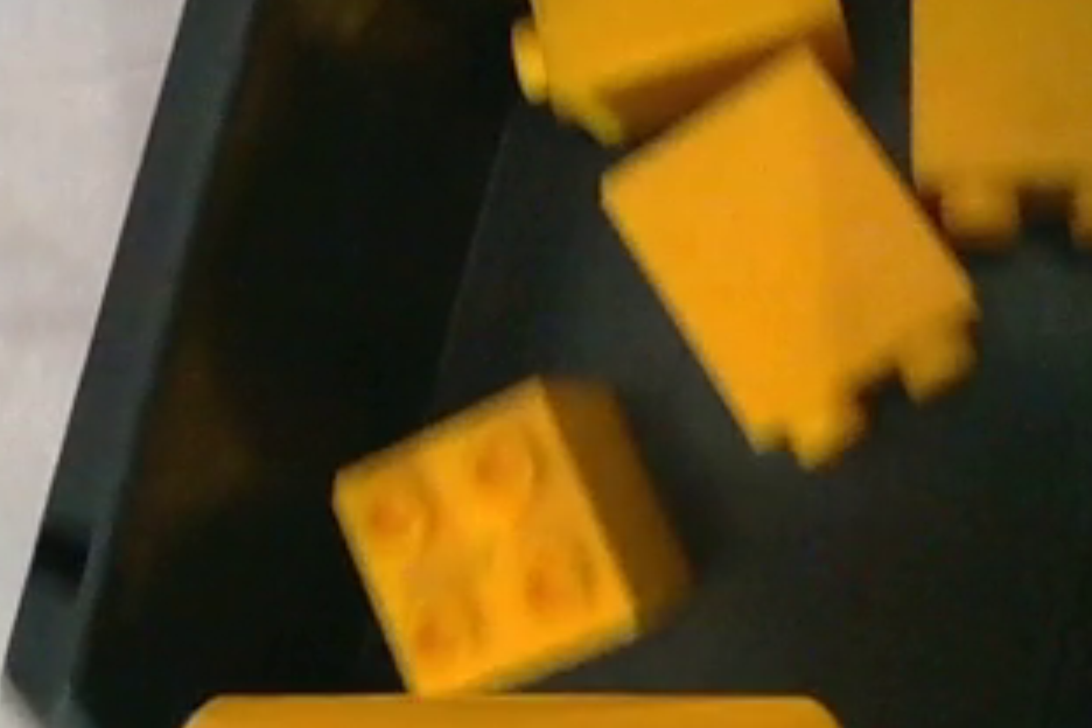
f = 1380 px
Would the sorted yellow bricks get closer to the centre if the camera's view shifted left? no
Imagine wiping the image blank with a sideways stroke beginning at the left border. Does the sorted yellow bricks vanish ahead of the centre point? no
